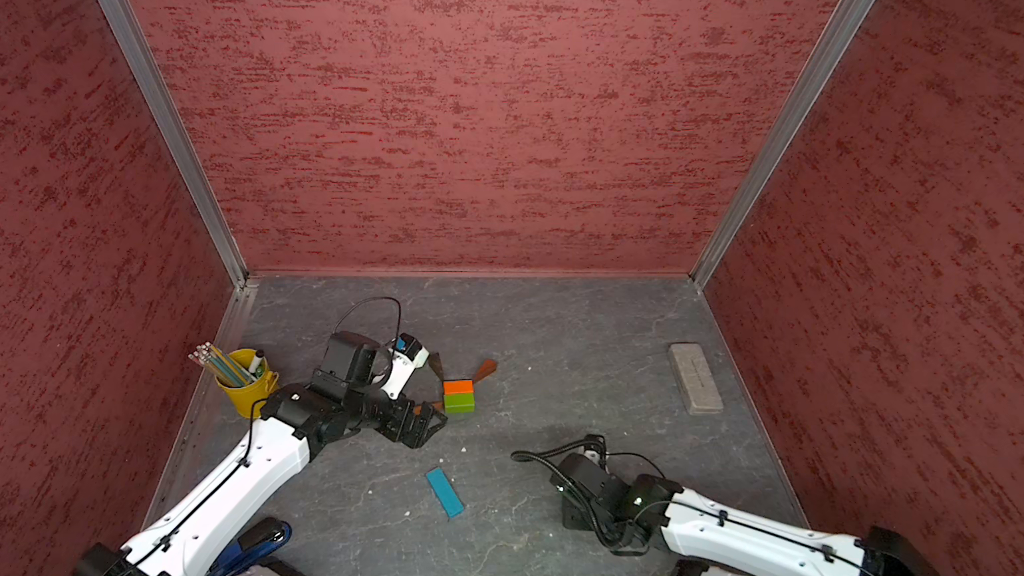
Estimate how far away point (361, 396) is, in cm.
65.3
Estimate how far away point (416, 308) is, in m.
1.168
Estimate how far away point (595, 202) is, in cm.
108.8
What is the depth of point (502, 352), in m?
1.080
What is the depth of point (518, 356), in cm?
107.6
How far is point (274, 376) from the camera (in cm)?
95.0
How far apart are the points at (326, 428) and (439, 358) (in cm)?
52.0
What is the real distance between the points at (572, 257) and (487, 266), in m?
0.216
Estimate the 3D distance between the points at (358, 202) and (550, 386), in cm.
59.0
